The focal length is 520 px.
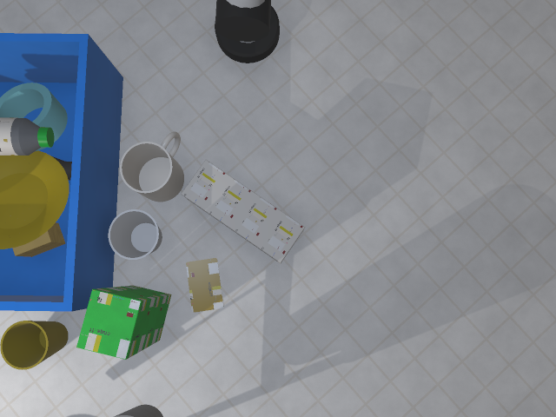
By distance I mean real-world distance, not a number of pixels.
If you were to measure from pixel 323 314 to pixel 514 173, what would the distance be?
16.30 inches

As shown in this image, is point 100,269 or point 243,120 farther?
point 243,120

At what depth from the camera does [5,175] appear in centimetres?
83.3

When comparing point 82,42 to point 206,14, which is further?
point 206,14

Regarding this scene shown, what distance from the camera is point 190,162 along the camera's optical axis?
90.4 centimetres

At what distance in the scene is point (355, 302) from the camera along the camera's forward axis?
0.874 metres

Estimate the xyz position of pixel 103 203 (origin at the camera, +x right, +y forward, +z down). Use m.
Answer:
(-0.280, 0.829, -0.008)

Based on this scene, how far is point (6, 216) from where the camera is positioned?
0.803 metres

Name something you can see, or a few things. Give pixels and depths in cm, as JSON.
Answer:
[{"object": "mug", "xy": [153, 169], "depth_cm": 89.9}, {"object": "bottle", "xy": [23, 136], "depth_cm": 74.0}]

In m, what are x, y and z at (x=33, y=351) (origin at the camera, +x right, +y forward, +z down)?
(-0.395, 0.833, 0.231)

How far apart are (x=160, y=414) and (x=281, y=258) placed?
0.285m

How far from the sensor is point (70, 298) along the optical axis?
70.9 cm

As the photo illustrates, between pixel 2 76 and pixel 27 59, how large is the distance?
0.106 meters

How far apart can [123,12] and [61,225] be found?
400 mm

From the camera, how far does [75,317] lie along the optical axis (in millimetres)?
873

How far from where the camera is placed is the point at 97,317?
682 millimetres

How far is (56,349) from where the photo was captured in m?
0.822

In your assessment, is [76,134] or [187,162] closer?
[76,134]
